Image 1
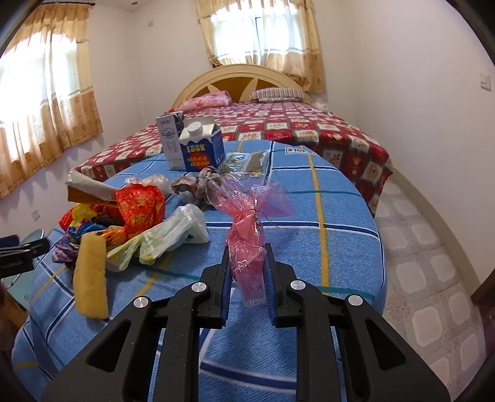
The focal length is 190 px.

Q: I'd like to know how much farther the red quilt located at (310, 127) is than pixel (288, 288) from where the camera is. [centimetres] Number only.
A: 54.9
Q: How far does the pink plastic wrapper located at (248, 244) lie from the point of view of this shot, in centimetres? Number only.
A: 11.3
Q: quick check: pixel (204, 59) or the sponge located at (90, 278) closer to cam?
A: sponge located at (90, 278)
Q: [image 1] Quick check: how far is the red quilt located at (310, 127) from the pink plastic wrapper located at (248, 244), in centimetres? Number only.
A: 63.1
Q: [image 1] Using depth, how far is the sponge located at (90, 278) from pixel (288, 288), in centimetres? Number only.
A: 16.8
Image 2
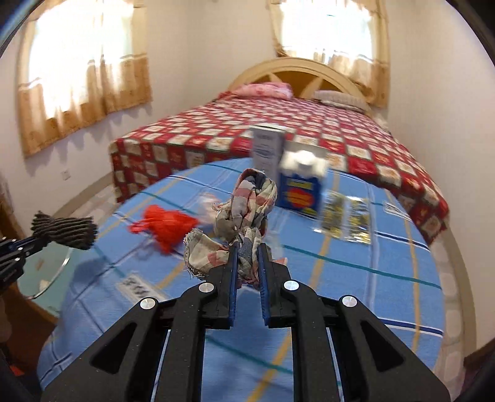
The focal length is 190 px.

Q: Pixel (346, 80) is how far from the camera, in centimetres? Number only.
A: 170.0
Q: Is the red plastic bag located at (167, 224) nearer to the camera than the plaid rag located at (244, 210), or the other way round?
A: plaid rag
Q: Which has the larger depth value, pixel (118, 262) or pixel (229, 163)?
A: pixel (229, 163)
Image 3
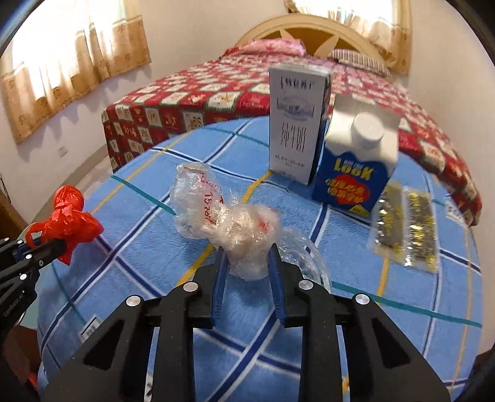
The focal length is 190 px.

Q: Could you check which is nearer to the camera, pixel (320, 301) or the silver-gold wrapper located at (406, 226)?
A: pixel (320, 301)
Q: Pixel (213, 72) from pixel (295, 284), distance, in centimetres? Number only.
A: 105.2
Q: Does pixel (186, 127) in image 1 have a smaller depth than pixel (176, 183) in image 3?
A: no
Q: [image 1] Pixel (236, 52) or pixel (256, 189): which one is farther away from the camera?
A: pixel (236, 52)
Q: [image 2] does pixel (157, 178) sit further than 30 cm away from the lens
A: yes
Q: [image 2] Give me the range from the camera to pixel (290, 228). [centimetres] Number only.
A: 28.5
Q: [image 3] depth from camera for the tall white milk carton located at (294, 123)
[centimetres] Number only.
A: 17.2
